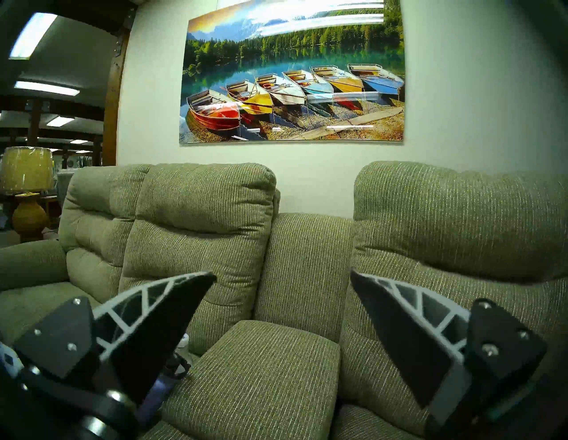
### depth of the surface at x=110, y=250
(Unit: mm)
Around 860 millimetres.

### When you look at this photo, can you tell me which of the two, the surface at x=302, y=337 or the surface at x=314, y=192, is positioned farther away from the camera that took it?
The surface at x=314, y=192 is the farther one.

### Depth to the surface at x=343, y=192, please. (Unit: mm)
961 millimetres from the camera.

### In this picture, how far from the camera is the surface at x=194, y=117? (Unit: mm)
About 1195 millimetres.

